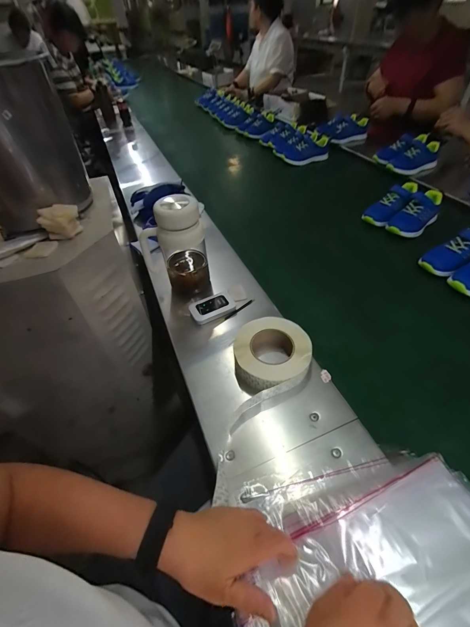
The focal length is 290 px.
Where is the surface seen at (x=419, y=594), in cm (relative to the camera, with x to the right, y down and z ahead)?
(20.0, 30.4, 31.1)

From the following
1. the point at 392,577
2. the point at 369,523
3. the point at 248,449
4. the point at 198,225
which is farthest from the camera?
the point at 198,225

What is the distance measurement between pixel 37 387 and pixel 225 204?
0.933 metres

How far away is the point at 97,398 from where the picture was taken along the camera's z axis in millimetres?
774

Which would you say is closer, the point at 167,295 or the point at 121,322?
the point at 121,322

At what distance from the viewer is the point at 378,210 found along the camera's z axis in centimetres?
87.7

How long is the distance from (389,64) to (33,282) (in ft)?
5.754

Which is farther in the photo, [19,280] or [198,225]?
[198,225]

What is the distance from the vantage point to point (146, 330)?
0.766m

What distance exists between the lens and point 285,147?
51.96 inches

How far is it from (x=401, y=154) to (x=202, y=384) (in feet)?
3.658

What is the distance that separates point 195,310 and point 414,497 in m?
0.469

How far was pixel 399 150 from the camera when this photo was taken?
107.5 cm

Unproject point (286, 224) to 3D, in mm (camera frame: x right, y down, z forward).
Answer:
(206, -359, 1155)

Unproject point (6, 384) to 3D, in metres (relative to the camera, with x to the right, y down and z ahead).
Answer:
(-0.510, 0.159, 0.641)

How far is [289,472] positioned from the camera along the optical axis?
1.366 ft

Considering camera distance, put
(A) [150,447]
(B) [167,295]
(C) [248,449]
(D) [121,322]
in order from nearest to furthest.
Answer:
(C) [248,449], (D) [121,322], (B) [167,295], (A) [150,447]

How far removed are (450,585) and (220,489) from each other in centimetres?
27.2

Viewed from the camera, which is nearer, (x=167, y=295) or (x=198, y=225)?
(x=198, y=225)

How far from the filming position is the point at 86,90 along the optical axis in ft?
7.025

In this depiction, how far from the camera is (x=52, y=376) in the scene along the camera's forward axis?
671 mm

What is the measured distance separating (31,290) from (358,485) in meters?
0.601

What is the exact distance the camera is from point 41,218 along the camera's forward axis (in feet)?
1.710
